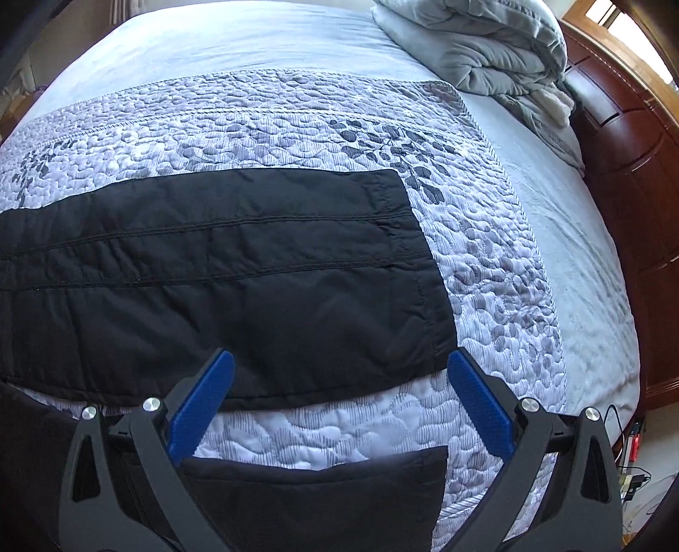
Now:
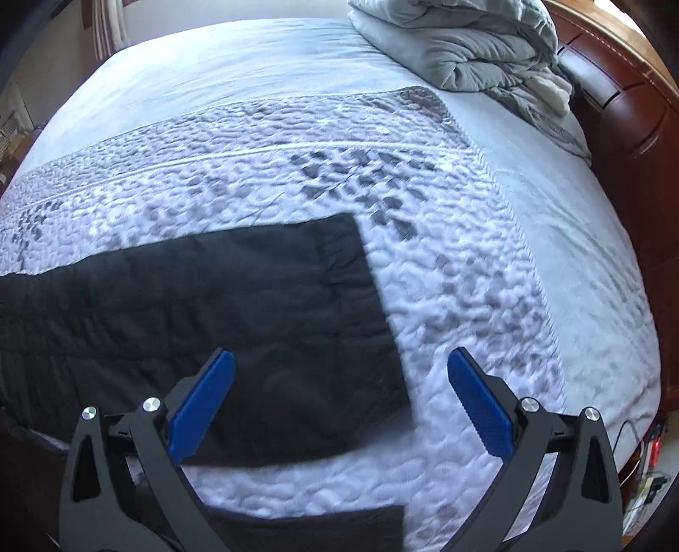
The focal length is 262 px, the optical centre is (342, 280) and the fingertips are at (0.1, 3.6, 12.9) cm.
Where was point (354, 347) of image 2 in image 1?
[405, 279]
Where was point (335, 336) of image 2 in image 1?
[387, 268]
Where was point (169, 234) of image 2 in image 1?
[208, 169]
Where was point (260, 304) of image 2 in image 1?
[315, 232]
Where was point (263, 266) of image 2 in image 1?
[316, 201]
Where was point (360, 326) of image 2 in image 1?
[410, 261]
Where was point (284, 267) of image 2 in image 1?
[336, 204]
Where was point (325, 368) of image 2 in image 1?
[381, 295]
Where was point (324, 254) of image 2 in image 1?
[373, 199]
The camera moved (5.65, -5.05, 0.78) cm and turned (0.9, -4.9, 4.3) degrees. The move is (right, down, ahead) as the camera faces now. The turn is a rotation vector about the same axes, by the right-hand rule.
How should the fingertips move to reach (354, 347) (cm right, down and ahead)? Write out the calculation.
In image 1: (405, 279)
Lens distortion: small
With the camera's turn undone = (405, 279) rotated by (-0.9, 4.9, -4.3) degrees = (429, 277)
Parallax in x = 429 - 354 = 75 px
Pixels from centre = 429 - 342 = 87 px
Depth = (focal length × move right - pixels from centre × move ahead) / parallax = (262 × 5.65 - 87 × 0.78) / 75 = (1480.3 - 67.86) / 75 = 1412.44 / 75 = 18.8 cm
Right of the camera = (x - centre x) × depth / focal length = (354 - 342) × 18.8 / 262 = 0.9 cm
Down from the camera = (y - centre y) × depth / focal length = (347 - 280) × 18.8 / 262 = 4.8 cm
Offset = (right, down, depth) - fingertips = (0.9, 4.8, 18.8) - (0.1, 3.6, 12.9) = (0.8, 1.2, 5.9) cm
Would closing now pinch that exact spot? no
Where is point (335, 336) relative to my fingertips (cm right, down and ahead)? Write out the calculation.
In image 1: (387, 268)
Lens distortion: small
With the camera's turn undone = (387, 268) rotated by (-0.9, 4.9, -4.3) degrees = (410, 268)
Parallax in x = 410 - 335 = 75 px
Pixels from centre = 410 - 342 = 68 px
Depth = (focal length × move right - pixels from centre × move ahead) / parallax = (262 × 5.65 - 68 × 0.78) / 75 = (1480.3 - 53.04) / 75 = 1427.26 / 75 = 19.0 cm
Right of the camera = (x - centre x) × depth / focal length = (335 - 342) × 19.0 / 262 = -0.5 cm
Down from the camera = (y - centre y) × depth / focal length = (336 - 280) × 19.0 / 262 = 4.1 cm
Offset = (right, down, depth) - fingertips = (-0.5, 4.1, 19.0) - (0.1, 3.6, 12.9) = (-0.6, 0.5, 6.1) cm
Would closing now pinch that exact spot? no
